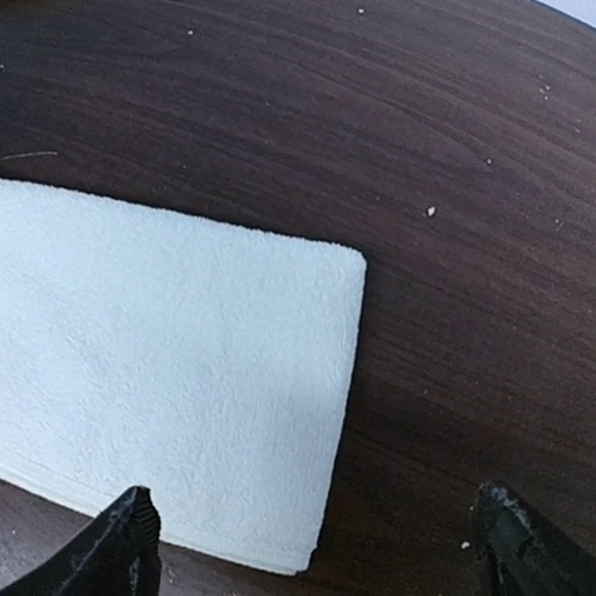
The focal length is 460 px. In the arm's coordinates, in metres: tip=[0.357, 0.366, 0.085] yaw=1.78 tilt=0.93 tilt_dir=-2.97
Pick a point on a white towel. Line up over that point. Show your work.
White towel: at (87, 347)
Spot straight below the gripper: (310, 510)
Offset right in the picture ≈ -0.088 m
Offset up in the picture ≈ 0.058 m
Picture right, in the arm's axes = (cos(yaw), sin(yaw)) = (cos(1.78), sin(1.78)) = (-0.208, 0.978)
Picture up, in the arm's axes = (-sin(yaw), cos(yaw)) = (-0.978, -0.208)
Move = offset right × picture right + offset up × picture up = -0.088 × (-0.208, 0.978) + 0.058 × (-0.978, -0.208) = (-0.038, -0.098) m
New position = tip + move = (0.357, 0.366) + (-0.038, -0.098) = (0.319, 0.268) m
Distance to move = √((-0.038)² + (-0.098)²) = 0.105 m
Already lined up (within 0.02 m)? 0.105 ≥ 0.02, so no
